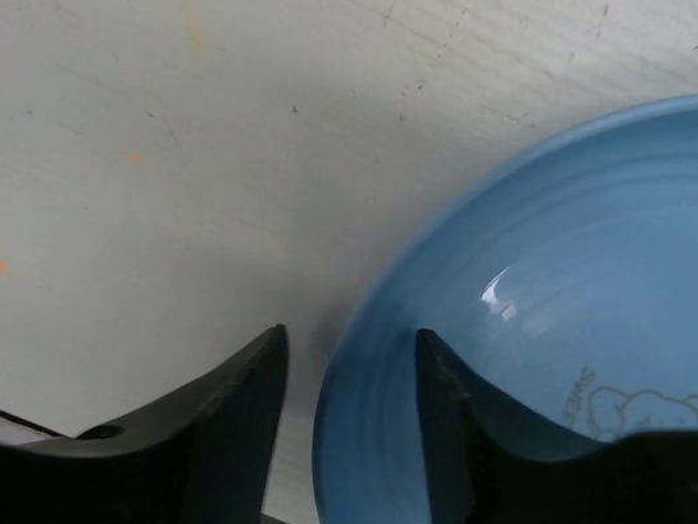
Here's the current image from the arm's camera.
point (517, 141) camera range:
14 cm.
est. distance point (628, 213) to point (49, 314):
18 cm.
point (206, 503)/point (49, 314) farther from lens:
Point (49, 314).
point (209, 93) z-depth:
14 cm.
Euclidean distance point (433, 314) to point (441, 285):
1 cm.
Euclidean point (209, 93)–point (517, 141):
8 cm.
point (441, 285) z distance from camera:
15 cm.
point (628, 213) distance from viewpoint:
14 cm.
